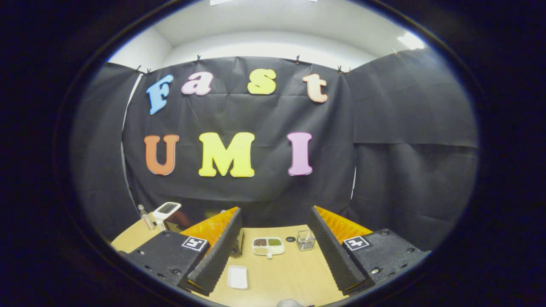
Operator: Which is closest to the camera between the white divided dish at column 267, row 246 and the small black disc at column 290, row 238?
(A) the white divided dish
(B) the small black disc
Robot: A
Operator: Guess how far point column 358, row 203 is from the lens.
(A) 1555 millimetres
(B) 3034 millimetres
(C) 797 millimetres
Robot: C
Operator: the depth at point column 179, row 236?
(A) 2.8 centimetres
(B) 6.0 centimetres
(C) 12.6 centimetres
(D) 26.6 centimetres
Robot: B
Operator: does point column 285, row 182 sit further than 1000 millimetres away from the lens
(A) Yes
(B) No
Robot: B
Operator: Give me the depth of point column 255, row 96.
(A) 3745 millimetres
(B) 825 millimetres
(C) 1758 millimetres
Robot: B
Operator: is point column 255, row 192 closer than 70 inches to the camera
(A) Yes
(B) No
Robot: A
